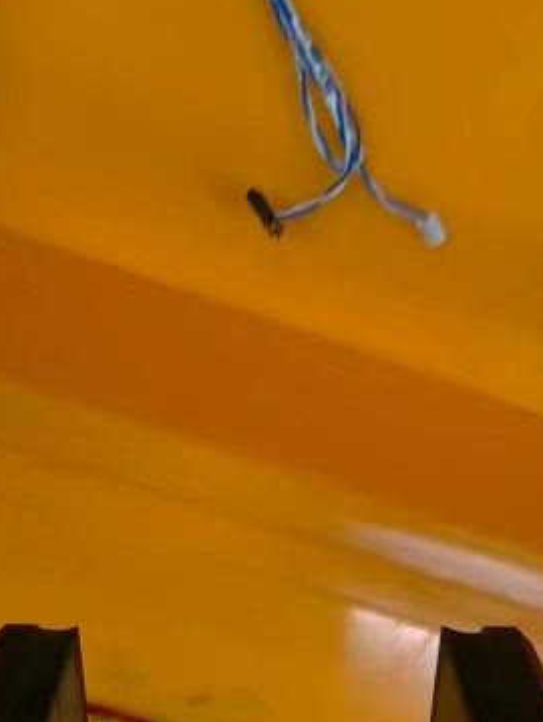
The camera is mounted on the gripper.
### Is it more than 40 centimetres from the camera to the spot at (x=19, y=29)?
No

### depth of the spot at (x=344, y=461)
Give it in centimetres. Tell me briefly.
In this image, the depth of the spot at (x=344, y=461) is roughly 19.5 centimetres.

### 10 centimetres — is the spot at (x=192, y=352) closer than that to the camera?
No

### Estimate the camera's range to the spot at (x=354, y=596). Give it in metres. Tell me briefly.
From where the picture was taken, the spot at (x=354, y=596) is about 0.196 metres away.

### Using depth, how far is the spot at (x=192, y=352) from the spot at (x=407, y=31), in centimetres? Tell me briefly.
The real-world distance between the spot at (x=192, y=352) and the spot at (x=407, y=31) is approximately 10.1 centimetres.

